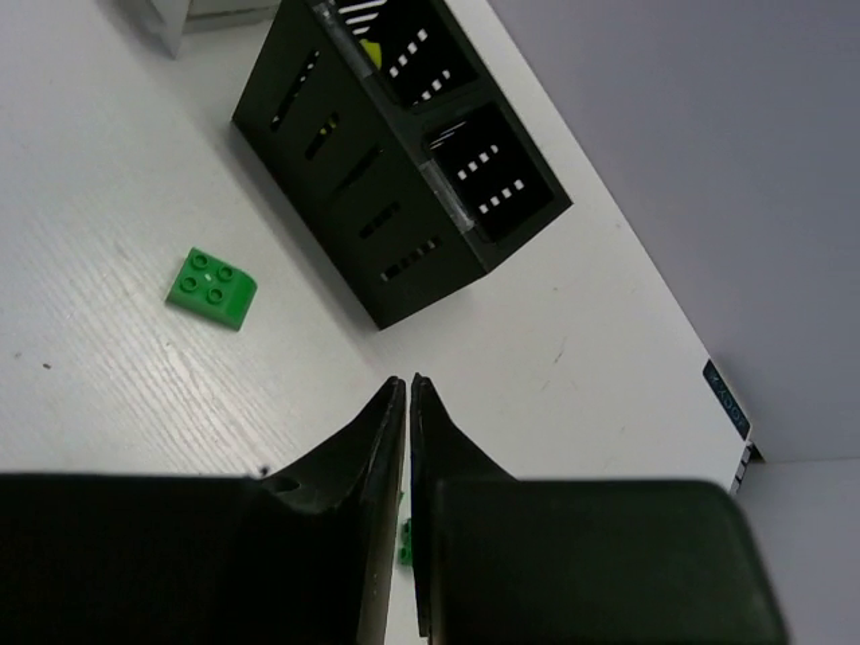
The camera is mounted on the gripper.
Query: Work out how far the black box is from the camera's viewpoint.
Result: 28.7 centimetres
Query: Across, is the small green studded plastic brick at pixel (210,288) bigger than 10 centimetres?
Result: no
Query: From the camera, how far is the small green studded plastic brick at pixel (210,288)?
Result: 32.0 centimetres
